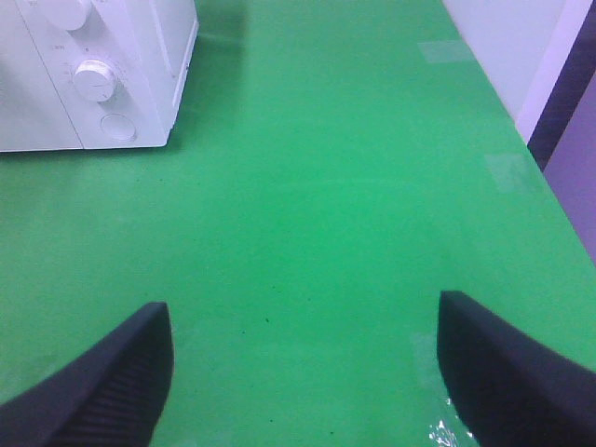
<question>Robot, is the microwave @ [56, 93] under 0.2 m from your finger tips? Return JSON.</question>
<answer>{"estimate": false}</answer>
